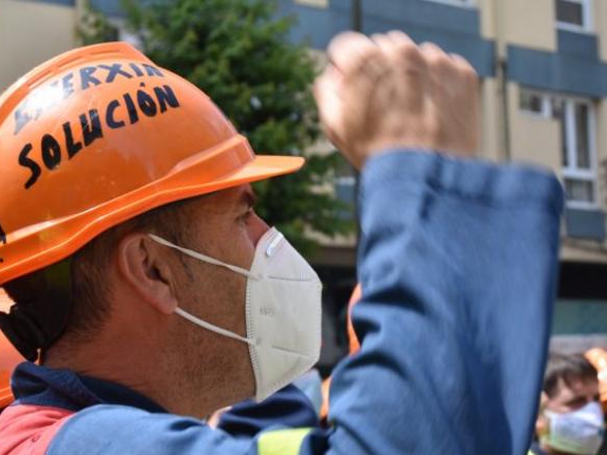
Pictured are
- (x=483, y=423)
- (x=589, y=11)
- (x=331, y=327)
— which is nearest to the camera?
(x=483, y=423)

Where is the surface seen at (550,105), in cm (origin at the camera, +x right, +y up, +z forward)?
(443, 218, 2235)

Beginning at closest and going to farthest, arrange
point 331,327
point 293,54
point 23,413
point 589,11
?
point 23,413 < point 293,54 < point 331,327 < point 589,11

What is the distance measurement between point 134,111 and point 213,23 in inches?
473

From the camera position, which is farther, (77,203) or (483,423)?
(77,203)

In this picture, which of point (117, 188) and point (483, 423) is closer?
point (483, 423)

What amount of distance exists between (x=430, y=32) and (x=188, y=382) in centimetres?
1920

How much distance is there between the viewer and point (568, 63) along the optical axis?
22501 millimetres

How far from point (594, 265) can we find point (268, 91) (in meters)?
11.4

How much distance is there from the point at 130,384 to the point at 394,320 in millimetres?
597

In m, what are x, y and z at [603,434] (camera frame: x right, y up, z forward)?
(1.64, -1.14, 6.82)

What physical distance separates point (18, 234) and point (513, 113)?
19.7m

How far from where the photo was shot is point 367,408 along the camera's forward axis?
1.28 meters

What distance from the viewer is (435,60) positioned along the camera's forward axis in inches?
54.0

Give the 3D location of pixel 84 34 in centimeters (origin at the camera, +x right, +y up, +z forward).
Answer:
(-263, 232, 1499)

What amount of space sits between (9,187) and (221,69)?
445 inches

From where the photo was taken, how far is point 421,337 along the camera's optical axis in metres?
1.28

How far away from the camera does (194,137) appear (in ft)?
6.32

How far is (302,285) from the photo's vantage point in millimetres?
2085

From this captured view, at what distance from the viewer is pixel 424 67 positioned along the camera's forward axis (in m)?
1.37

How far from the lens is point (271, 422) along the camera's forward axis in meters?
3.27

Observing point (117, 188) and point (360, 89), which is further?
point (117, 188)

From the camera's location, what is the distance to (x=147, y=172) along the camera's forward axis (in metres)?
1.84
